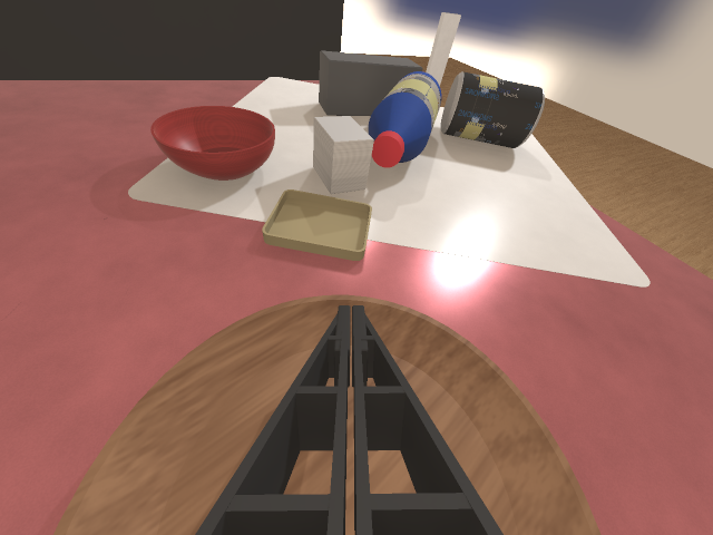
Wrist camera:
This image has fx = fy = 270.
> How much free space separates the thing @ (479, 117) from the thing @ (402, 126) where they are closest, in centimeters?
1.1
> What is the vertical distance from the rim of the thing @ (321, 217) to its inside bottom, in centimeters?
0.8
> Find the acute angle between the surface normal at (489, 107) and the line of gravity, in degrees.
69
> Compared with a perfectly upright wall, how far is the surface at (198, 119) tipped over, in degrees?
15
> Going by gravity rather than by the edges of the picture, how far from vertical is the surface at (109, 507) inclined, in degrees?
60
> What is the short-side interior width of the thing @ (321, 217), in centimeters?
5.8
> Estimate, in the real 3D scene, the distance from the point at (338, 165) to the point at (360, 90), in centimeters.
20.8
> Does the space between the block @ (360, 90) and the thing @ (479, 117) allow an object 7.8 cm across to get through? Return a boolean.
false
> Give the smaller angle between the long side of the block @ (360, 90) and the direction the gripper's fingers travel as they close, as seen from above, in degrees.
18
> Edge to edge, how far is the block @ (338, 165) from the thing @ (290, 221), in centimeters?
1.8
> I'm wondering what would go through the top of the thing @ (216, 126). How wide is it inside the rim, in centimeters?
9.5
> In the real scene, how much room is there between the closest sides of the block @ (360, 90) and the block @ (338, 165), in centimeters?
13.5
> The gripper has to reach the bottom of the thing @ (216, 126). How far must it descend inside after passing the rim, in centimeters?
3.3
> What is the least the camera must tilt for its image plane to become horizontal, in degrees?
43
